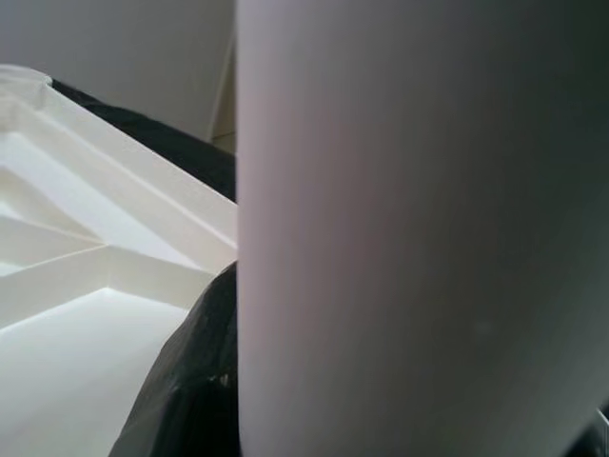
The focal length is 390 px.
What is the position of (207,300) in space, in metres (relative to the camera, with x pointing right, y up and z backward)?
(-0.019, -0.015, -0.075)

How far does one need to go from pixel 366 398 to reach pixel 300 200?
0.034m

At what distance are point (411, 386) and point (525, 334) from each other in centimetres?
1.9

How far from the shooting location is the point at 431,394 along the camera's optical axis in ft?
0.199

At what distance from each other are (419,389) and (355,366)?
1.1 centimetres

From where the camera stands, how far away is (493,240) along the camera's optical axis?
0.168 feet

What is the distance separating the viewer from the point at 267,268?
0.209 ft

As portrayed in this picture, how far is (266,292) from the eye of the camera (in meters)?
0.064

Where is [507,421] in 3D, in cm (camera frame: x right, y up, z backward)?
(3.3, -3.3, -6.2)

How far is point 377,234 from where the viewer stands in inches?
2.10

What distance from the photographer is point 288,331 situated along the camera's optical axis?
6.2 cm

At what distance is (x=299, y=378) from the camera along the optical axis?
0.207 feet

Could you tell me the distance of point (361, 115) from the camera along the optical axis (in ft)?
0.163

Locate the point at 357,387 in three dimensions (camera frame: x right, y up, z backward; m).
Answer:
(0.008, -0.027, -0.062)

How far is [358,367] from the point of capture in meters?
0.061

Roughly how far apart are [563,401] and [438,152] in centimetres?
4.8
